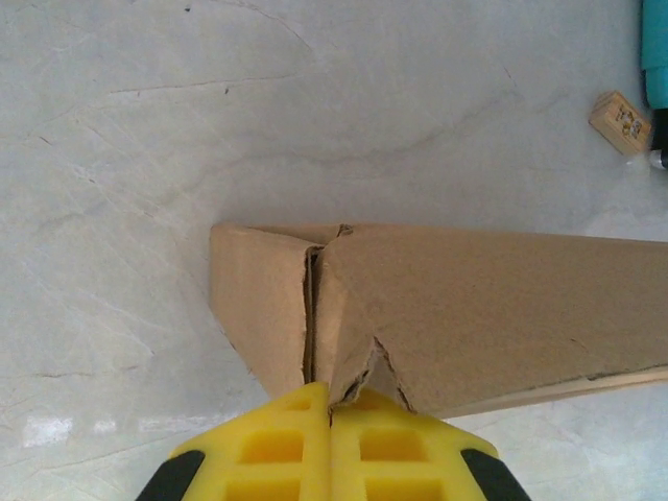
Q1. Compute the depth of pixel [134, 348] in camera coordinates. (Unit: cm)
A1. 23.3 cm

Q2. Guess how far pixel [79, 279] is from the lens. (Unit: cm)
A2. 21.8 cm

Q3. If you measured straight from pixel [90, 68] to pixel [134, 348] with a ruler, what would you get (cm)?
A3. 15.1 cm

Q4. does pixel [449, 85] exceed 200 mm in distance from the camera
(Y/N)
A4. Y

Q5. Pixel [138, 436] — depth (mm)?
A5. 240 mm

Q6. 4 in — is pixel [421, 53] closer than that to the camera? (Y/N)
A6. N

